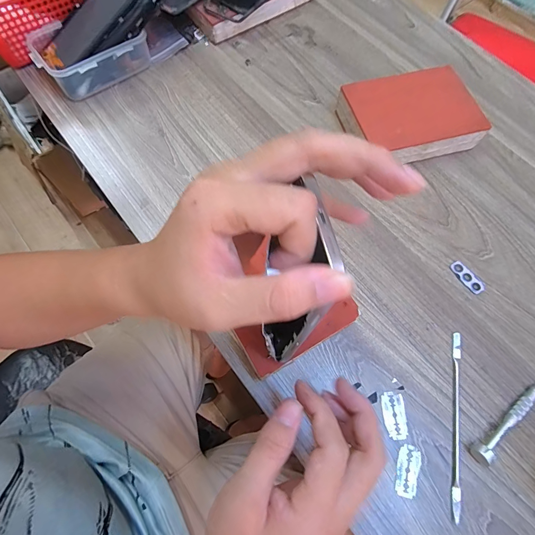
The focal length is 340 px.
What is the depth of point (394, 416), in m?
0.33
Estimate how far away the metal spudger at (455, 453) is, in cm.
32.7
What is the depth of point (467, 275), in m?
0.38
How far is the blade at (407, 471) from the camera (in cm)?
31.1
